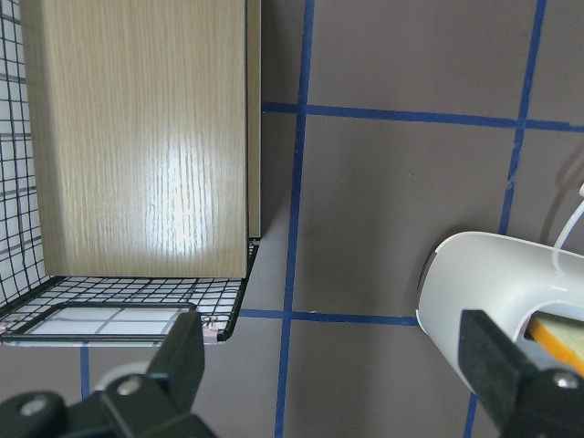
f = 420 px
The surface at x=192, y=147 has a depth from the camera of 37.6 centimetres.
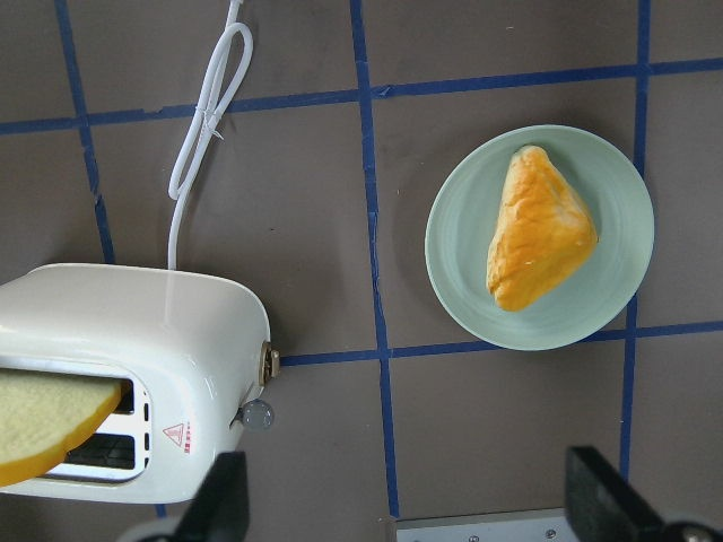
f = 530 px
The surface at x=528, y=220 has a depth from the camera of 43.3 centimetres.
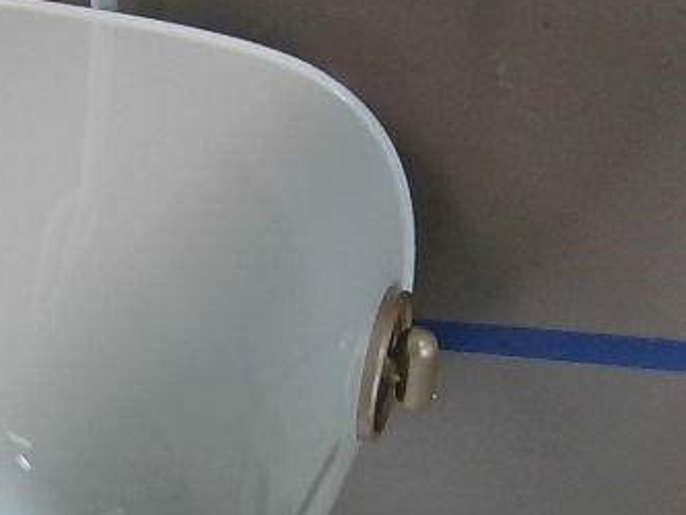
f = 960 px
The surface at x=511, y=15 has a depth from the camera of 24.0 centimetres.
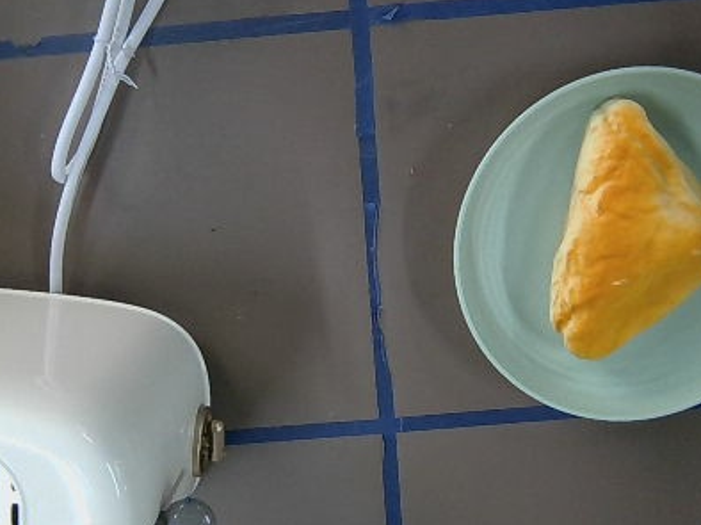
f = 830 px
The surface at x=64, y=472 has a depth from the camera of 33.8 centimetres.
